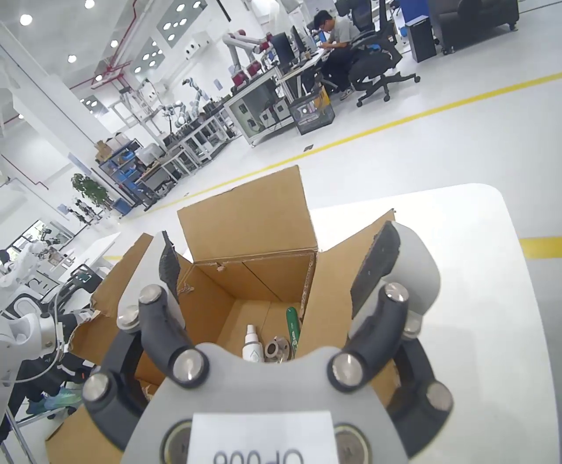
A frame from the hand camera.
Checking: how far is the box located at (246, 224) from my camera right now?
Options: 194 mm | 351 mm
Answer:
351 mm
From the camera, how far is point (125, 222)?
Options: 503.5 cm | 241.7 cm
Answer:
503.5 cm
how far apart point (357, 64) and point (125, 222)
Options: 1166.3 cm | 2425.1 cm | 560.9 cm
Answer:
560.9 cm
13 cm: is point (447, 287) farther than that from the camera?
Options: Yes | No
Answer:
Yes
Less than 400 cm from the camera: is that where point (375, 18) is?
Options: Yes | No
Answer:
Yes
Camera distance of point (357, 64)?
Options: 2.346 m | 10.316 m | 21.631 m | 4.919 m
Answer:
2.346 m
